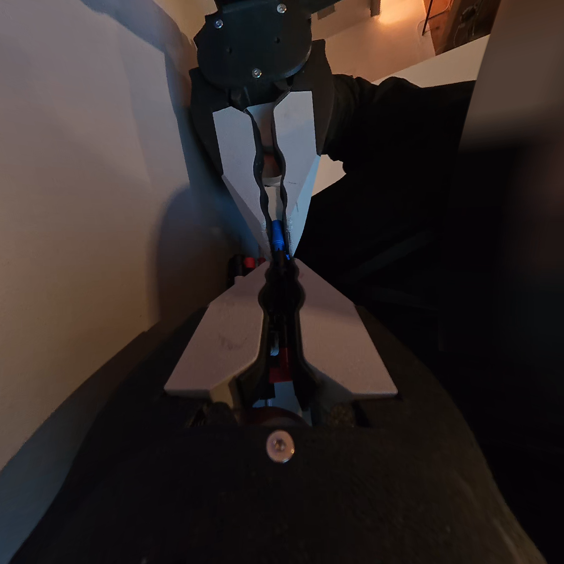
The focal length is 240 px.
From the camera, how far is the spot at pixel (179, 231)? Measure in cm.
13.9 cm
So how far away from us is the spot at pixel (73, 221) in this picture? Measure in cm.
8.6 cm
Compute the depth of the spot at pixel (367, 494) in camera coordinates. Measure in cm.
4.3 cm
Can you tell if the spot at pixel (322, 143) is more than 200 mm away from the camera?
no
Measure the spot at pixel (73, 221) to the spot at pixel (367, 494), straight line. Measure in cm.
11.8 cm
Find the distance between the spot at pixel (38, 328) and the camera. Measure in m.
0.071 m
